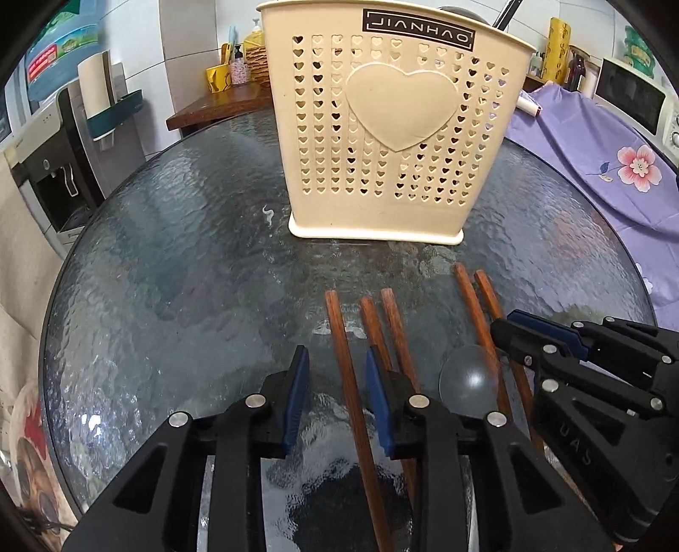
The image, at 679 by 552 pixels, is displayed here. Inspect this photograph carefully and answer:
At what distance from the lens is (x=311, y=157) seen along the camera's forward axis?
13.5 cm

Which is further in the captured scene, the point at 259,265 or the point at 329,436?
the point at 259,265

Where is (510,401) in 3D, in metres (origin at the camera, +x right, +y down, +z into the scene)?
(0.098, 0.066, 0.114)

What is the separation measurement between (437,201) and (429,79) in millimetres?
82

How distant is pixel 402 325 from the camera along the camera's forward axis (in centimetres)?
13.8

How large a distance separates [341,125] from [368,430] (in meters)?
0.15

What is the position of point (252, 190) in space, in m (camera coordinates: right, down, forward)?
(-0.082, -0.090, 0.226)

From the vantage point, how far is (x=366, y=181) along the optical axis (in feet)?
0.49

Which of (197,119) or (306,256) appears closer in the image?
(306,256)

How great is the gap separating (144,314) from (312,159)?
0.495 feet

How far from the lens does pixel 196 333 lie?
137 mm

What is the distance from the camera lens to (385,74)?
0.09m

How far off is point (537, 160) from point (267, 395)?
57.0 centimetres

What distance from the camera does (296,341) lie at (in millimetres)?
138

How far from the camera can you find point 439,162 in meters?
0.13

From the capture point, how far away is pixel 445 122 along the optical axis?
10.9 cm

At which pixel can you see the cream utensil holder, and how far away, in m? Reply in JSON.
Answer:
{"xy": [382, 128], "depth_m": 0.116}

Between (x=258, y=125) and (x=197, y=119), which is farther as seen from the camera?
(x=197, y=119)
